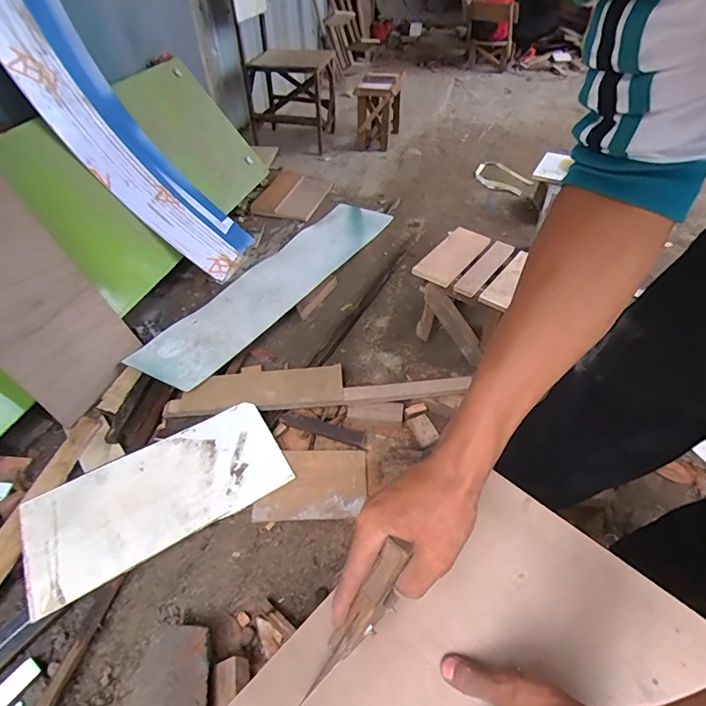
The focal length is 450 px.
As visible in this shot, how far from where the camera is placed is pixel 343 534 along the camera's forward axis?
101.0 centimetres

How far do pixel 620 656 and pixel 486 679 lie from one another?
0.137m

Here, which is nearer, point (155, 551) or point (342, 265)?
point (155, 551)

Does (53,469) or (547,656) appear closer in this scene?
(547,656)

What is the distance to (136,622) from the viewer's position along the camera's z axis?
2.939ft

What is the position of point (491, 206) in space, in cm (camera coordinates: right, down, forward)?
(65.2, -68.6, 210.1)

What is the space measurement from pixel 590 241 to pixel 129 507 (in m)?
1.021

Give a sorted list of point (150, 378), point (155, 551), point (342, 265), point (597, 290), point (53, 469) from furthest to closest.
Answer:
point (342, 265) > point (150, 378) > point (53, 469) > point (155, 551) > point (597, 290)

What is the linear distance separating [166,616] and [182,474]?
28.5cm

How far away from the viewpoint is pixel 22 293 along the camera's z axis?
107.5cm

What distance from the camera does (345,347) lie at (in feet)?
4.590

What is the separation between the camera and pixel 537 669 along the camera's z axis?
0.369 m

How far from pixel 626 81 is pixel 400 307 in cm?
129.2

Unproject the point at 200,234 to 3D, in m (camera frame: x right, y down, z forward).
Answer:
(-0.575, -0.447, 1.684)

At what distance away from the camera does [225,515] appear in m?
0.991

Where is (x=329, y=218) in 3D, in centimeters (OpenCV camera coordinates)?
(-10.6, -60.4, 200.5)

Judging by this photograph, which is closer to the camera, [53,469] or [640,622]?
[640,622]

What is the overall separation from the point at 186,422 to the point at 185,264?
704 millimetres

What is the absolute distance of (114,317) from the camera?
1333 millimetres

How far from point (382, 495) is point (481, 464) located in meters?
0.077

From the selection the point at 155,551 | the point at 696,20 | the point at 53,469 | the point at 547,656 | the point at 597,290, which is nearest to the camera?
the point at 696,20

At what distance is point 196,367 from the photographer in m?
1.236

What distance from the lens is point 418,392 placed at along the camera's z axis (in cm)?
121.5
